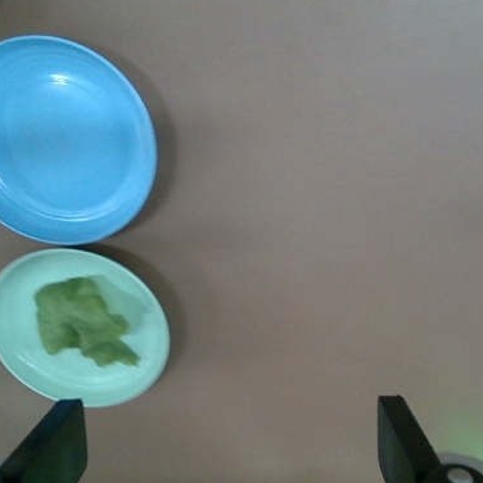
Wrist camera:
In the photo, the blue plate located at [50, 134] is found to the left of the gripper.
In the photo, the green lettuce is found to the left of the gripper.
In the wrist camera image, pointing straight at the blue plate located at [50, 134] requires the gripper to move up.
